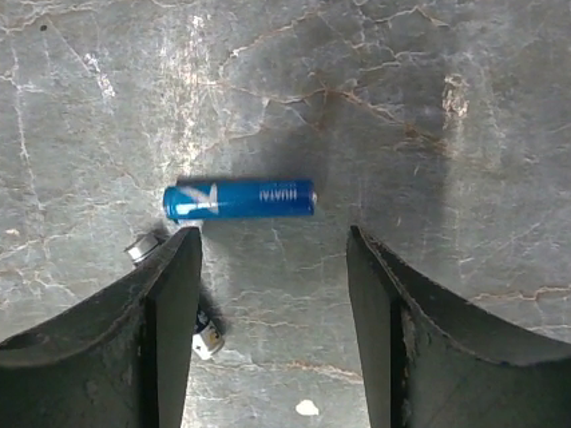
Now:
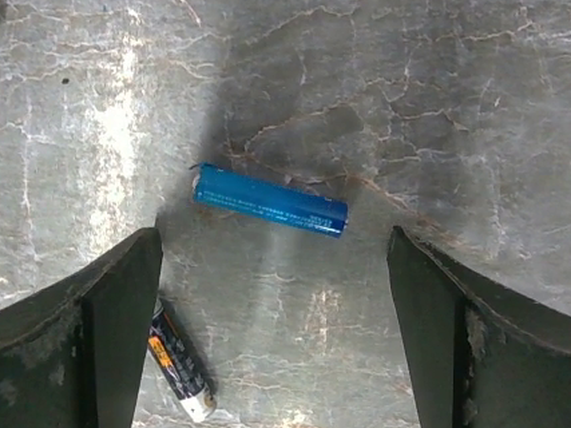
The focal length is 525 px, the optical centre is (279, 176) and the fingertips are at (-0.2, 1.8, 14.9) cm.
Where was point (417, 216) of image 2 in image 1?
[406, 126]
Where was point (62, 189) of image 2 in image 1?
[54, 136]
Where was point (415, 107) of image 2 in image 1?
[387, 8]
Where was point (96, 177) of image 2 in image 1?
[83, 120]
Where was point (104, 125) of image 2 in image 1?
[84, 66]
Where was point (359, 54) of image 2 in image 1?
out of view
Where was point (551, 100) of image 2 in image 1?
out of view
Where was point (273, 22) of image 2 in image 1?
out of view
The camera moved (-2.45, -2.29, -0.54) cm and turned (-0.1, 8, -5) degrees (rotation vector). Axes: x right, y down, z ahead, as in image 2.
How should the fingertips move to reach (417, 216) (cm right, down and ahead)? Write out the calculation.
Match in image 1: (406, 126)
Lens distortion: small
With the camera's turn undone = (406, 126) rotated by (0.1, -8, 5) degrees = (334, 134)
Shift in x = 334 - 417 = -83 px
Pixels from centre = 334 - 279 = 55 px
Depth = (focal length * move right - pixels from centre * move ahead) / shift = (525 * (-2.45) - 55 * (-0.54)) / (-83) = (-1286.25 - (-29.7)) / (-83) = -1256.55 / (-83) = 15.1 cm
Right of the camera = (x - centre x) * depth / focal length = (417 - 279) * 15.1 / 525 = 4.0 cm
Down from the camera = (y - centre y) * depth / focal length = (216 - 176) * 15.1 / 525 = 1.2 cm
From the fingertips = (right, down, depth) - fingertips = (4.0, 1.2, 15.1) - (-0.2, 1.8, 14.9) = (4.2, -0.6, 0.2) cm
Between the fingers? maybe
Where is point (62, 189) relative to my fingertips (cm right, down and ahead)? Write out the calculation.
Match in image 1: (54, 136)
Lens distortion: small
With the camera's turn undone = (54, 136) rotated by (0.1, -8, 5) degrees = (-34, 108)
Shift in x = -34 - 62 = -96 px
Pixels from centre = -34 - 279 = -313 px
Depth = (focal length * move right - pixels from centre * move ahead) / shift = (525 * (-2.45) - (-313) * (-0.54)) / (-96) = (-1286.25 - 169.02) / (-96) = -1455.27 / (-96) = 15.2 cm
Right of the camera = (x - centre x) * depth / focal length = (62 - 279) * 15.2 / 525 = -6.3 cm
Down from the camera = (y - centre y) * depth / focal length = (189 - 176) * 15.2 / 525 = 0.4 cm
From the fingertips = (right, down, depth) - fingertips = (-6.3, 0.4, 15.2) - (-0.2, 1.8, 14.9) = (-6.1, -1.4, 0.3) cm
Between the fingers? no
